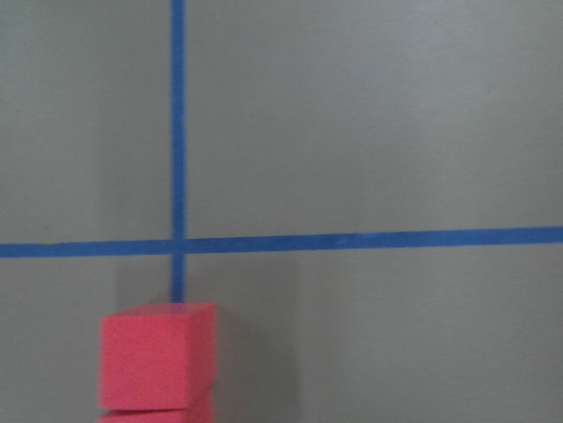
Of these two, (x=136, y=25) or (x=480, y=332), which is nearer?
(x=480, y=332)

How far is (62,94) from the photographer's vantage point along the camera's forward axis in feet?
0.960

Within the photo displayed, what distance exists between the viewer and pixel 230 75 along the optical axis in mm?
278

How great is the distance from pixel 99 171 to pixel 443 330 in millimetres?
252

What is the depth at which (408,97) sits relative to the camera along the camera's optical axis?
263 millimetres

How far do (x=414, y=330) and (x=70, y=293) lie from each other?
0.232 metres

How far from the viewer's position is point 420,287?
0.254 m

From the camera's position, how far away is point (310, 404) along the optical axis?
0.842ft

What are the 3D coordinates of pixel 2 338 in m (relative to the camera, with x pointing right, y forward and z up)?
(-0.197, 0.285, -0.091)

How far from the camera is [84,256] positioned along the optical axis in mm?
282

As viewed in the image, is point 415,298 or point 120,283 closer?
point 415,298

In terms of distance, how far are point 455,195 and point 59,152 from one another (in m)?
0.272

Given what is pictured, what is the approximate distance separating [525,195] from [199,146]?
0.694 feet

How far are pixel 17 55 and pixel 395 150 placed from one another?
11.12 inches

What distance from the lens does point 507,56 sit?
0.257 m

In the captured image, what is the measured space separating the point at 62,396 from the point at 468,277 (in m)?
0.280

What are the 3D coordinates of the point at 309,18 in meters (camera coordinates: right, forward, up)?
(0.019, 0.274, 0.129)

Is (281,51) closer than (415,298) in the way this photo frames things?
No

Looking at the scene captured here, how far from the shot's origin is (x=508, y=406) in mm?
243

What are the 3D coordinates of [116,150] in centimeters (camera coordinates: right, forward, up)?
(-11.6, 28.5, 4.2)

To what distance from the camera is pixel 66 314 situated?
28.1 cm
